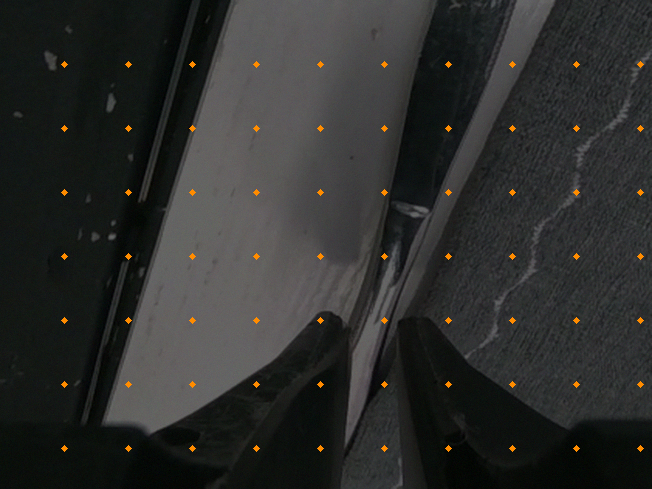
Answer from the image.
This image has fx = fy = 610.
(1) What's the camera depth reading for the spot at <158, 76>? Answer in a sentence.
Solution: I'd say 14.0 cm.
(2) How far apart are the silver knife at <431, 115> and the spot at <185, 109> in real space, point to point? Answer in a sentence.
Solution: I get 5.6 cm.
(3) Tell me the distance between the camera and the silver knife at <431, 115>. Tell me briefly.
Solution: About 13.5 cm.
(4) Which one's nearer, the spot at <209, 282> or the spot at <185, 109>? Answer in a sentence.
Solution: The spot at <185, 109> is closer to the camera.
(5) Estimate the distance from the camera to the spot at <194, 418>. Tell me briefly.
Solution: Approximately 8.4 cm.
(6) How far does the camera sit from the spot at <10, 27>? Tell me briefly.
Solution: Approximately 13.6 cm.
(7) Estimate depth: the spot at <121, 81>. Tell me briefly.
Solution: Depth: 14.1 cm.
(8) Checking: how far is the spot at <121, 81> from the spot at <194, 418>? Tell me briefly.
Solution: Estimated: 8.7 cm.
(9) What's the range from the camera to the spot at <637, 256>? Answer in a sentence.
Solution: The spot at <637, 256> sits about 14.9 cm away.
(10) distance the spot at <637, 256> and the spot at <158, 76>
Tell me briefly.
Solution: Around 12.4 cm.
